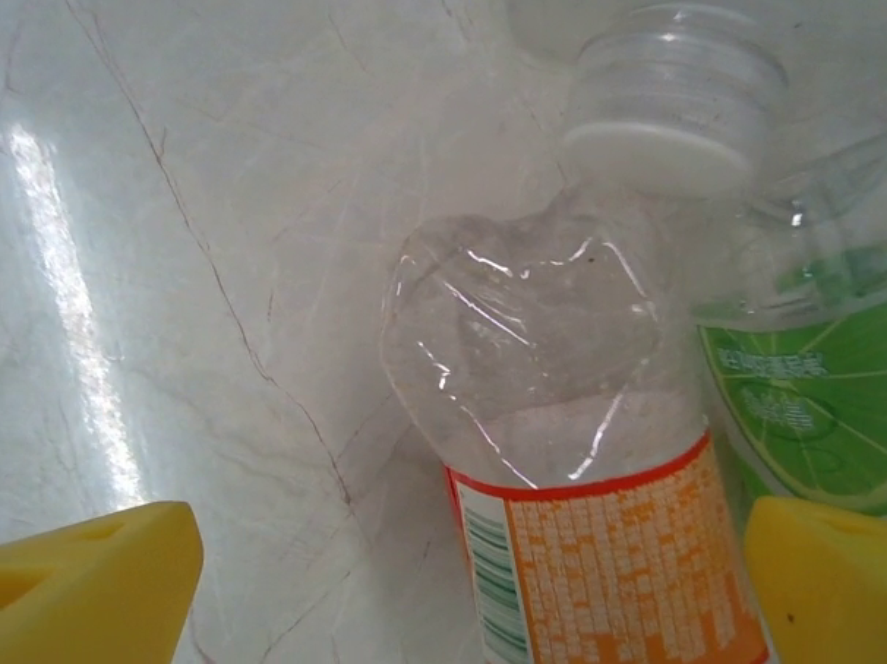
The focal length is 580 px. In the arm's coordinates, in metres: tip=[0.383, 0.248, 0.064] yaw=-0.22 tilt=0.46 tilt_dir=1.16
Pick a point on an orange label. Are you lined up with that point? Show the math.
Orange label: pixel (627, 569)
Spot straight below the gripper: (470, 531)
Error right in the picture ~ 0.022 m
Error up in the picture ~ -0.002 m
Picture right, in the arm's axes = (cos(yaw), sin(yaw)) = (cos(-0.22), sin(-0.22)) = (0.976, -0.218)
Picture up, in the arm's axes = (-sin(yaw), cos(yaw)) = (0.218, 0.976)
Move = error right * picture right + error up * picture up = 0.022 * (0.976, -0.218) + (-0.002) * (0.218, 0.976) = (0.021, -0.007) m
Goal = tip + move = (0.383, 0.248) + (0.021, -0.007) = (0.404, 0.241) m
Distance to move = sqrt(0.021**2 + (-0.007)**2) = 0.022 m
Lined up (within 0.02 m)? 0.022 >= 0.02, so no
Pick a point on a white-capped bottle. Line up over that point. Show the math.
White-capped bottle: pixel (659, 123)
Spot straight below the gripper: (470, 531)
Error right in the picture ~ 0.035 m
Error up in the picture ~ 0.068 m
Picture right, in the arm's axes = (cos(yaw), sin(yaw)) = (cos(-0.22), sin(-0.22)) = (0.976, -0.218)
Picture up, in the arm's axes = (-sin(yaw), cos(yaw)) = (0.218, 0.976)
Move = error right * picture right + error up * picture up = 0.035 * (0.976, -0.218) + 0.068 * (0.218, 0.976) = (0.049, 0.059) m
Goal = tip + move = (0.383, 0.248) + (0.049, 0.059) = (0.432, 0.307) m
Distance to move = sqrt(0.049**2 + 0.059**2) = 0.077 m
Lined up before moving (within 0.02 m)? 0.077 >= 0.02, so no
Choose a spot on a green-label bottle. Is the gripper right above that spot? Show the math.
Green-label bottle: pixel (820, 386)
Spot straight below the gripper: (470, 531)
Error right in the picture ~ 0.059 m
Error up in the picture ~ 0.022 m
Picture right, in the arm's axes = (cos(yaw), sin(yaw)) = (cos(-0.22), sin(-0.22)) = (0.976, -0.218)
Picture up, in the arm's axes = (-sin(yaw), cos(yaw)) = (0.218, 0.976)
Move = error right * picture right + error up * picture up = 0.059 * (0.976, -0.218) + 0.022 * (0.218, 0.976) = (0.062, 0.009) m
Goal = tip + move = (0.383, 0.248) + (0.062, 0.009) = (0.445, 0.257) m
Distance to move = sqrt(0.062**2 + 0.009**2) = 0.063 m
Lined up (within 0.02 m)? 0.063 >= 0.02, so no
